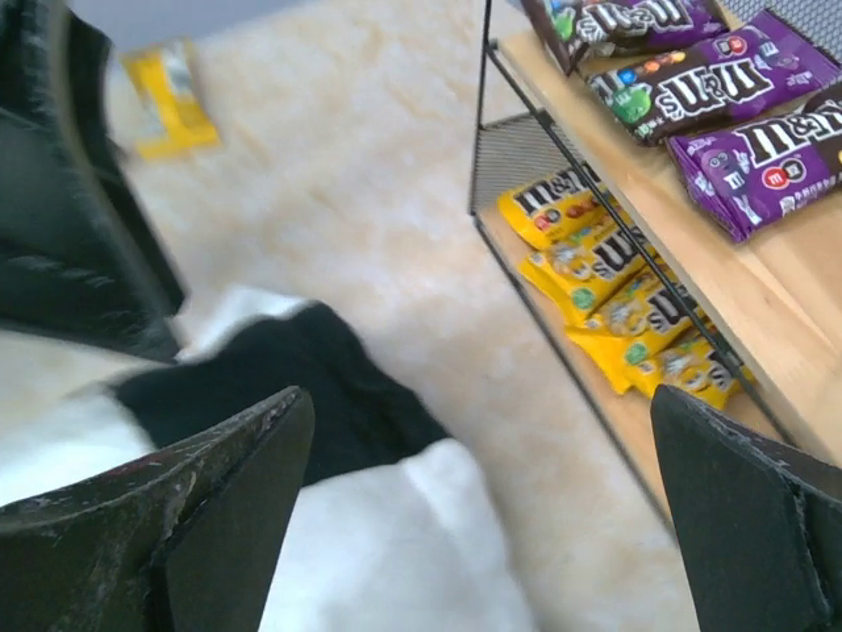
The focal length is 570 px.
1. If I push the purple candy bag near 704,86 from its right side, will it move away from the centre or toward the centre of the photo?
toward the centre
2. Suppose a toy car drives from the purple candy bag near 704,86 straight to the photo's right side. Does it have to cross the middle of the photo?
no
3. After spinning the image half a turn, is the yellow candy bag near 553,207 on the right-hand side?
no
